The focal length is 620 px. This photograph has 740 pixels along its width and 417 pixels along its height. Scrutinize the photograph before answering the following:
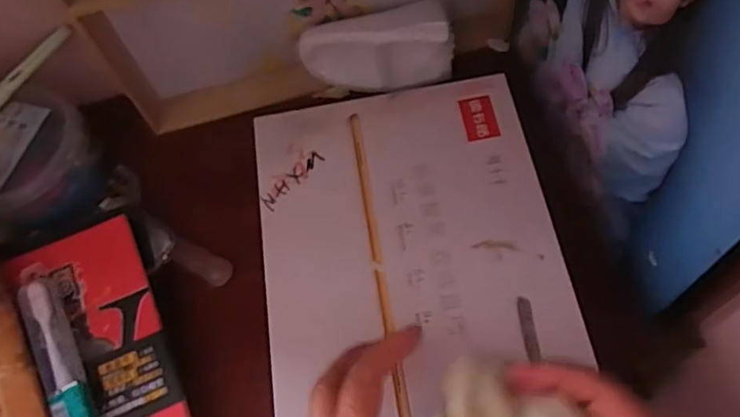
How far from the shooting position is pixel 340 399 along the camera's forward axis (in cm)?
32.3

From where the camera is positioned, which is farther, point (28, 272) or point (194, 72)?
point (194, 72)

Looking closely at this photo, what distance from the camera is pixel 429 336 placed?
432mm

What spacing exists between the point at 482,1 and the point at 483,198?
0.685 ft

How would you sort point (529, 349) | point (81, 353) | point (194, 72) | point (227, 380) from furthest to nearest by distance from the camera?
point (194, 72) → point (227, 380) → point (81, 353) → point (529, 349)

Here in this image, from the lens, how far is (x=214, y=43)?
0.567 metres

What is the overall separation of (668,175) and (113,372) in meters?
0.404

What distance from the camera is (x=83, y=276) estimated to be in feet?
1.582

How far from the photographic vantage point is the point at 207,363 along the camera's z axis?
516mm

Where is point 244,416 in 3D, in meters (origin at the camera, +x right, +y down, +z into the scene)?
(-0.100, 0.165, 0.504)

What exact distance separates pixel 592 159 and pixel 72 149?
0.424 meters

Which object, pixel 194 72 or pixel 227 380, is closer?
pixel 227 380

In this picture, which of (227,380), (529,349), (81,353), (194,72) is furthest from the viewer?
(194,72)

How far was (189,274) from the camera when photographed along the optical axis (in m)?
0.524

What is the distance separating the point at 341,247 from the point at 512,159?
0.493 ft

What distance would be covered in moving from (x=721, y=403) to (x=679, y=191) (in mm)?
188

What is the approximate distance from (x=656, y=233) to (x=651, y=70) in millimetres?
115

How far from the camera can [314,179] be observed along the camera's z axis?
49.4 cm

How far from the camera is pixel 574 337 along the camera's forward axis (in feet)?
1.378

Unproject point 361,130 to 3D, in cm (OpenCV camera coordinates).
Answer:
(-0.7, -6.4, 50.7)

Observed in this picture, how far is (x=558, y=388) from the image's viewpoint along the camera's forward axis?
296 mm

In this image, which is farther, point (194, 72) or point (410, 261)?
point (194, 72)

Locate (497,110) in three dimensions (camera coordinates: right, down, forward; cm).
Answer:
(10.5, -8.0, 50.5)
